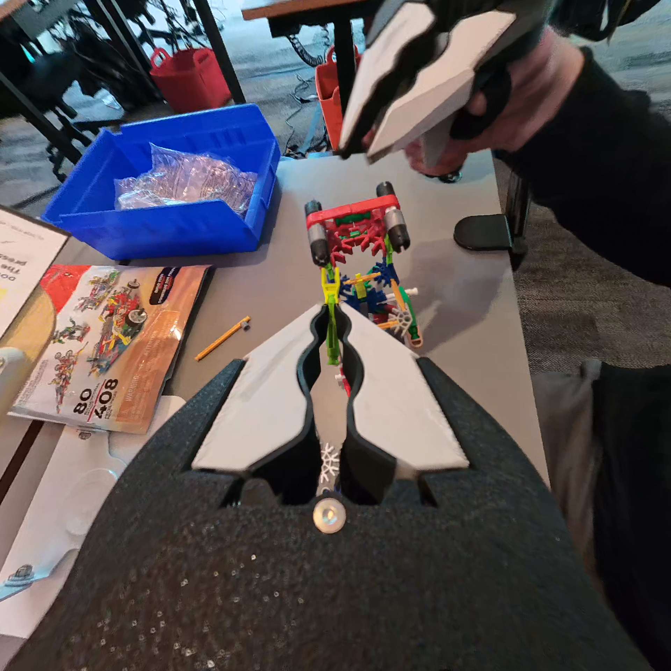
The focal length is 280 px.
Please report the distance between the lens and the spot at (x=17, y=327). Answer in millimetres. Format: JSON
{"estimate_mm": 210}

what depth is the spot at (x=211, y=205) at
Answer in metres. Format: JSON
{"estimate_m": 0.346}

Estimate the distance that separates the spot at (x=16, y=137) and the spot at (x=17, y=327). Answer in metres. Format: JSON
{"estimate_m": 4.026}

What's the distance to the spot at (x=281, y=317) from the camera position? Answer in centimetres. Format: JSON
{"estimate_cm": 37.5}

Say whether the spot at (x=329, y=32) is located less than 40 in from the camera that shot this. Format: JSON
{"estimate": false}

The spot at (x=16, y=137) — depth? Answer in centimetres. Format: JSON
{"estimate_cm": 258.6}

